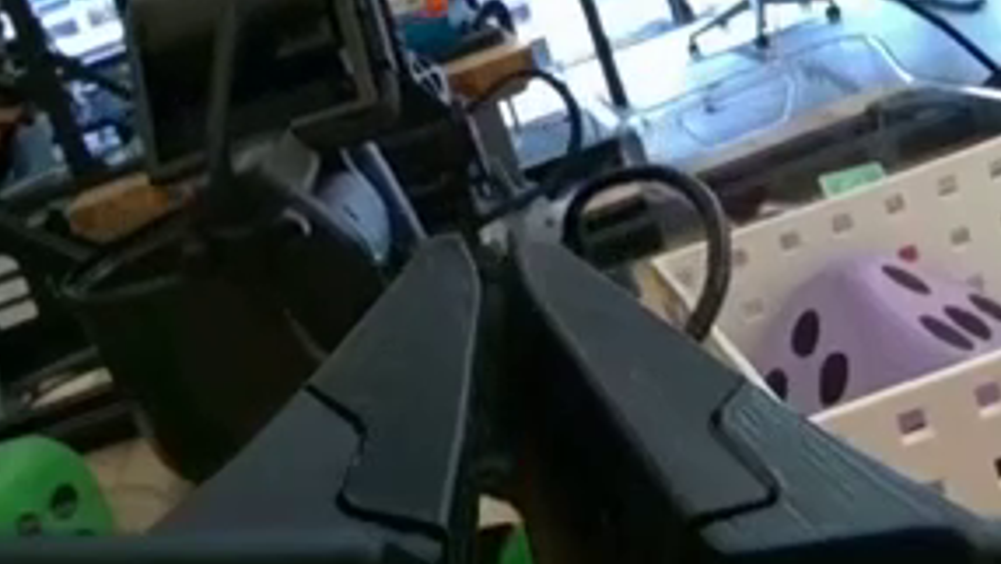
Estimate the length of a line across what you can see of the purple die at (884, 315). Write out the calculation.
Actual span ≈ 7.2 cm
Edge pixels: (755, 362), (966, 287)
Span in pixels = √((966 − 755)² + (362 − 287)²) = 224 px
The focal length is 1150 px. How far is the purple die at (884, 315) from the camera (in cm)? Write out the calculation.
Distance = focal length × actual span / span in pixels = 1150 × 7.2 / 224 = 37.0 cm
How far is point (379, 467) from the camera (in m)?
0.064
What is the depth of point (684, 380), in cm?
7.5
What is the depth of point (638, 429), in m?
0.069
